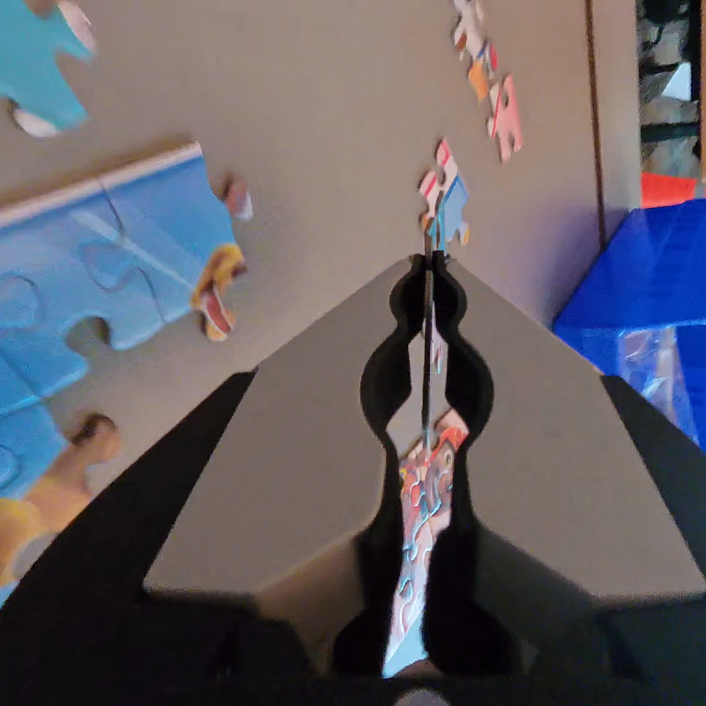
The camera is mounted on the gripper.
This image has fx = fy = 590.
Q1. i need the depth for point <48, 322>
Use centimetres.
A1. 14.0 centimeters.

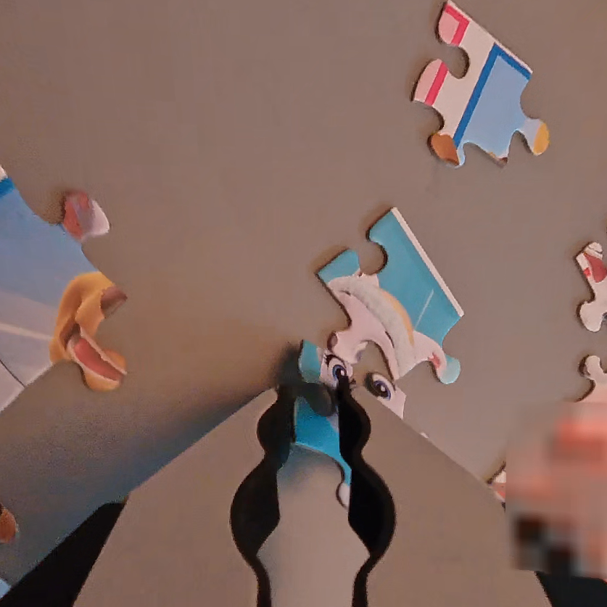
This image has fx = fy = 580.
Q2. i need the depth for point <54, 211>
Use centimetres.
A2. 14.8 centimeters.

